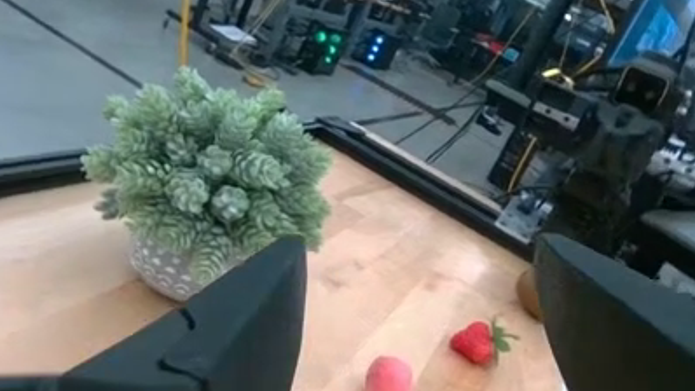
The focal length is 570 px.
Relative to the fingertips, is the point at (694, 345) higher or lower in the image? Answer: lower
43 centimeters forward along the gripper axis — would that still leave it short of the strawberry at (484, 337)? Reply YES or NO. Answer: NO
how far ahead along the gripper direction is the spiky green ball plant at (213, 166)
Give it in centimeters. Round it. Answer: 20 centimeters
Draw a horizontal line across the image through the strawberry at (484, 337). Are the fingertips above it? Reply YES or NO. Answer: YES
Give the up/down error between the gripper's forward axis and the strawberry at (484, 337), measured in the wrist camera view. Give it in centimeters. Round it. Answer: down 23 centimeters
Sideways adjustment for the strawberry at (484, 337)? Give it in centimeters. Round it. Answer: right 8 centimeters
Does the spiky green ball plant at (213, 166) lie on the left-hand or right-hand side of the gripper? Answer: left
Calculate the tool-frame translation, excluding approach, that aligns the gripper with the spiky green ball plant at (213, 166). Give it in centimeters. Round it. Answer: left 10 centimeters; down 5 centimeters
